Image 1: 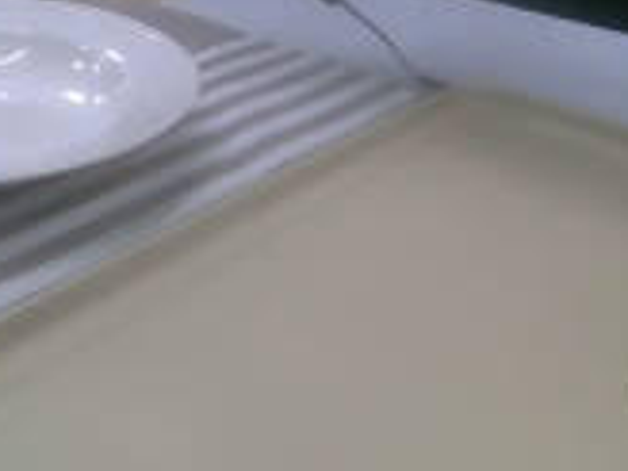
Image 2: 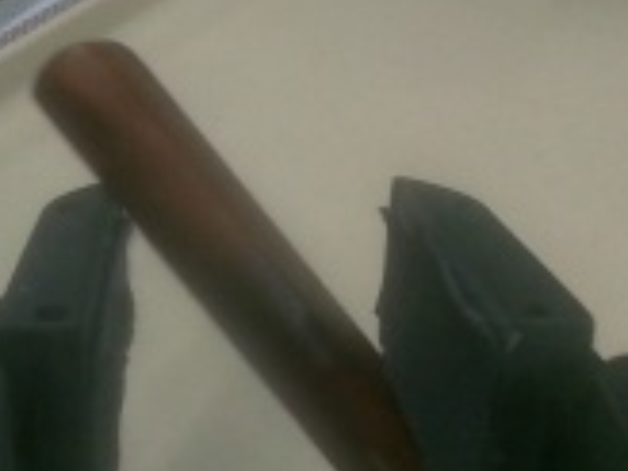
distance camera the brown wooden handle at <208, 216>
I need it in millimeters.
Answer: roughly 87 mm
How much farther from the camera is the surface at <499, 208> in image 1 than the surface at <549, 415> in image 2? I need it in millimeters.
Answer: 297 mm
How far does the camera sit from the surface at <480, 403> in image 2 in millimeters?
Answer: roughly 78 mm
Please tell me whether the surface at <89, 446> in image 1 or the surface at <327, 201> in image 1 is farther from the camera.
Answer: the surface at <327, 201> in image 1
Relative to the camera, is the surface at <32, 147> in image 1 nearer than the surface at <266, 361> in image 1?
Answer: no
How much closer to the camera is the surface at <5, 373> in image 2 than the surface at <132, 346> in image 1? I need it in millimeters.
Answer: 190 mm
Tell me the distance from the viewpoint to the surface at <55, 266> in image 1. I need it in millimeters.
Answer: roughly 293 mm
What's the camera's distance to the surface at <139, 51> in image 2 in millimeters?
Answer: roughly 214 mm
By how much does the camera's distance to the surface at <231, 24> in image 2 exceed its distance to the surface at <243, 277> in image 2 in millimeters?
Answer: roughly 142 mm
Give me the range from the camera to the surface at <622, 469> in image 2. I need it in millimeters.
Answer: roughly 69 mm
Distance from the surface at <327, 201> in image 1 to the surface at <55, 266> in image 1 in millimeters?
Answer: roughly 120 mm
